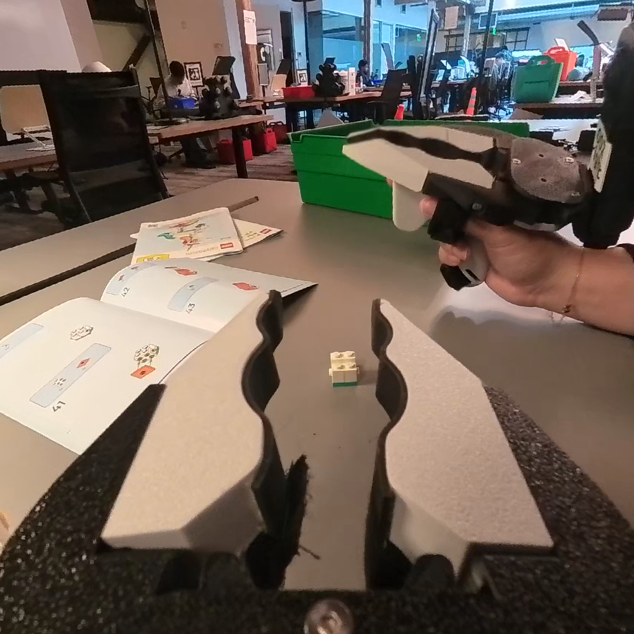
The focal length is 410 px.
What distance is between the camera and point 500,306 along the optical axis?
0.35 meters

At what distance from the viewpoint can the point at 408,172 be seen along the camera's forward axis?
0.886 feet

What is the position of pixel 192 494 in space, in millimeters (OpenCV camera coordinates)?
(-21, 30, 68)

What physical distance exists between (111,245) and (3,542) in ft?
1.51

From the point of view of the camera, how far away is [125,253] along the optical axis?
1.743 ft

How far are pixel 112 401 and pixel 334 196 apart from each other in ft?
1.54

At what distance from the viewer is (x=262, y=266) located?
0.45 m

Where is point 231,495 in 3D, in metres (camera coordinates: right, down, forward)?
(-0.015, 0.030, 0.067)

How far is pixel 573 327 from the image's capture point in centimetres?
31.3

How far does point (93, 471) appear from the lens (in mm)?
72

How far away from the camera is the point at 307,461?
0.689 feet

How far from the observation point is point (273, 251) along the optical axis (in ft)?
1.62

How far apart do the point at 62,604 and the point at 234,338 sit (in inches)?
2.62

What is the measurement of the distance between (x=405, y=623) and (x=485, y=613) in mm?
10

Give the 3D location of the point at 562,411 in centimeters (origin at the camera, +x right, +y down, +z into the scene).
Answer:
(14.3, 5.6, 23.1)

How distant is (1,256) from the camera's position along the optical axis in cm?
52.9
